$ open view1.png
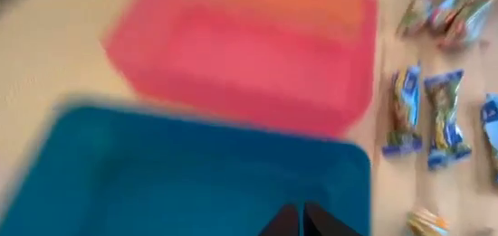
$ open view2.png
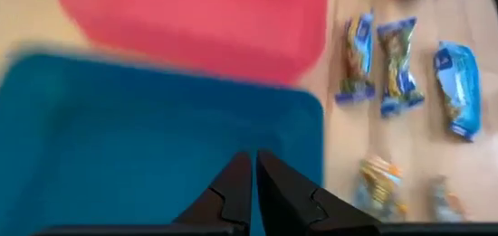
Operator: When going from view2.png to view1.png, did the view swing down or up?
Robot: up
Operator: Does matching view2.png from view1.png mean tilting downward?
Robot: yes
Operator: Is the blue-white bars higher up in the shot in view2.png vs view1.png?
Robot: yes
